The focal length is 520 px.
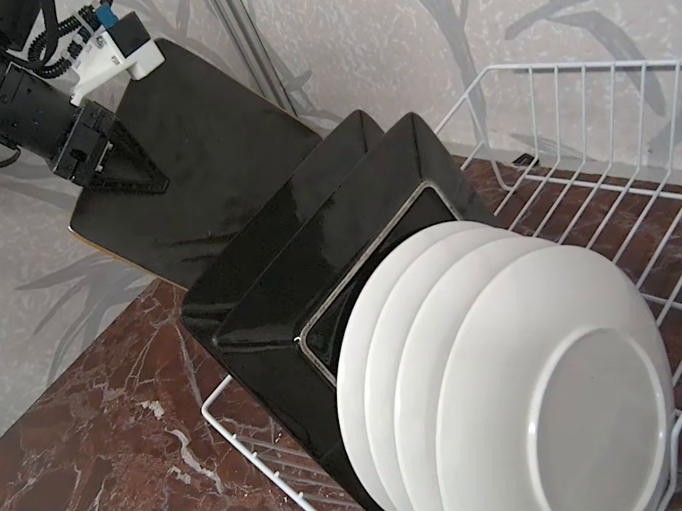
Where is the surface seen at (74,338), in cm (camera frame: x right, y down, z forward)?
(-43.0, 12.6, 80.6)

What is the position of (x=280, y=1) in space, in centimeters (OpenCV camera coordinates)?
(-9.5, -35.1, 79.9)

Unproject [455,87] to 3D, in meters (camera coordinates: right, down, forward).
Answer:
(0.141, -0.197, 0.695)

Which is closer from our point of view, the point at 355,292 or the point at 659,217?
the point at 355,292

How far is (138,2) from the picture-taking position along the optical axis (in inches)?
30.34

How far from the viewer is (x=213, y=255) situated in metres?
0.52

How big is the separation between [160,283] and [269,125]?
35.0cm

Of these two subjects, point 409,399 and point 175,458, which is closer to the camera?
point 409,399

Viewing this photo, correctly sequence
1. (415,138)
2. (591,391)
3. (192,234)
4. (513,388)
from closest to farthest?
(513,388)
(591,391)
(415,138)
(192,234)

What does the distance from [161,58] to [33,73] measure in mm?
108

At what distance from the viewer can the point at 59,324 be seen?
0.79 metres

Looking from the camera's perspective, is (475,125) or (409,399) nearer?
(409,399)

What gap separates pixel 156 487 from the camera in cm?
53.2

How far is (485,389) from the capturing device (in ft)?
0.92

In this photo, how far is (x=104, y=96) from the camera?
47.4cm

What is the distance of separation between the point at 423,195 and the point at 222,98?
27.3 centimetres

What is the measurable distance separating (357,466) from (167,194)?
1.031 ft

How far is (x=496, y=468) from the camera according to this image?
10.86 inches

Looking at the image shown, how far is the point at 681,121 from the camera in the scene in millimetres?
541

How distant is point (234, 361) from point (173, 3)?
0.67 metres

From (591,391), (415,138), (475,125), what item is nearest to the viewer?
(591,391)

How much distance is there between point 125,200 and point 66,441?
34.2cm

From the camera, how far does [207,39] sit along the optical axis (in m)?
0.85
